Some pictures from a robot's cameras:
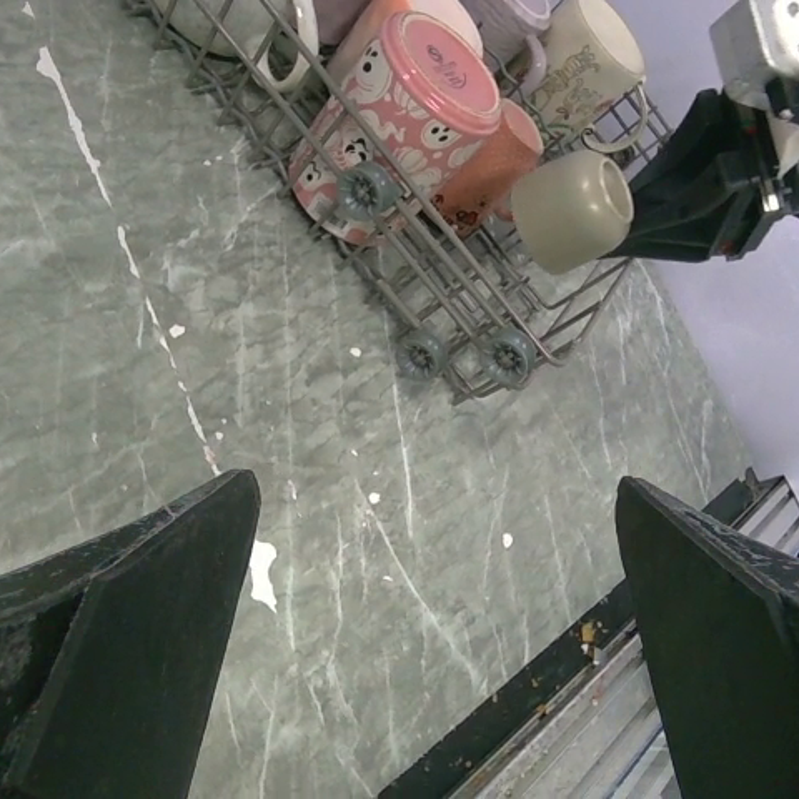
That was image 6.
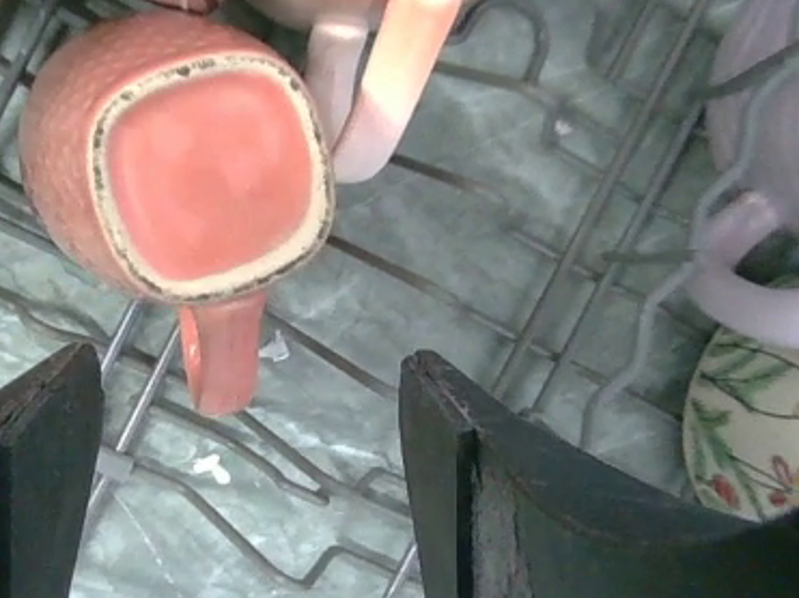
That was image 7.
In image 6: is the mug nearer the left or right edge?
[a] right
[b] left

a

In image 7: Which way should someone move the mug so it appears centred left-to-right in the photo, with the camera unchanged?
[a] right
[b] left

a

